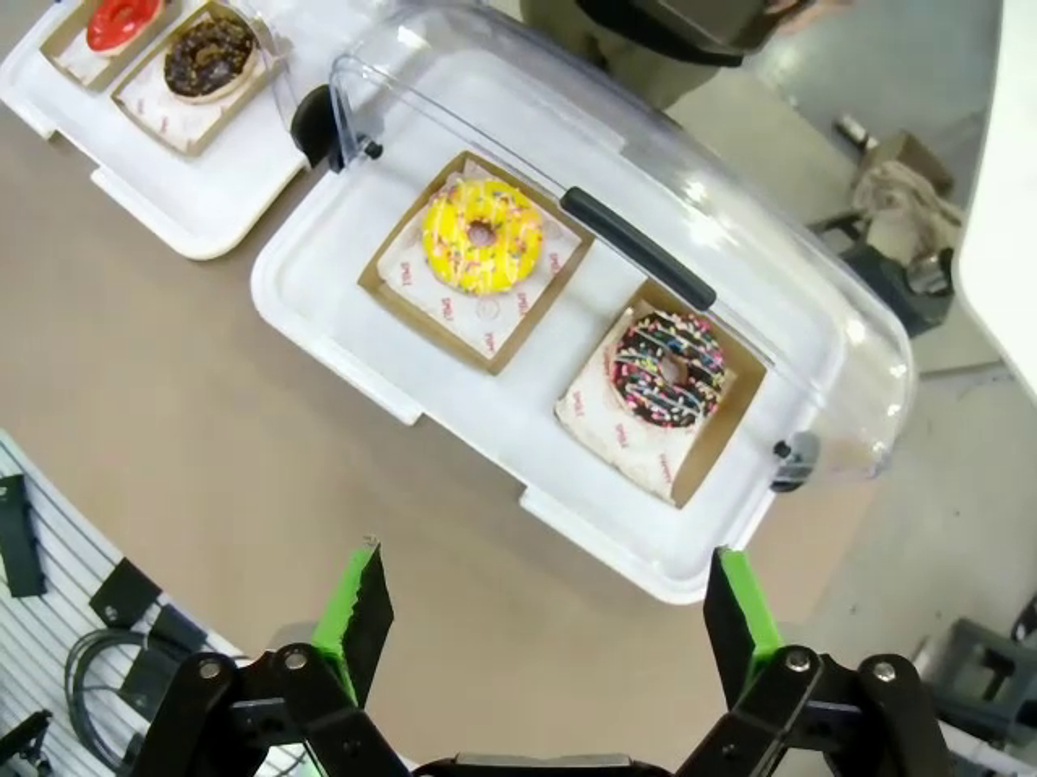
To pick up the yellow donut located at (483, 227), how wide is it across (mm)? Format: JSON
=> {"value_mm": 91}
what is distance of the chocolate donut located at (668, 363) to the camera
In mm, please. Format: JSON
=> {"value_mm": 459}
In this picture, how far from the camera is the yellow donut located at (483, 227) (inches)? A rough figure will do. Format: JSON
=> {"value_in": 18}
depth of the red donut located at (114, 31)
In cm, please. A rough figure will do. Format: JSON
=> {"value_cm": 40}
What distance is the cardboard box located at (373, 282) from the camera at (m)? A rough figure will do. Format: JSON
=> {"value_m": 0.43}
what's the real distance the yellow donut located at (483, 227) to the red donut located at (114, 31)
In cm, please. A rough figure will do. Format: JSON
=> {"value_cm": 45}
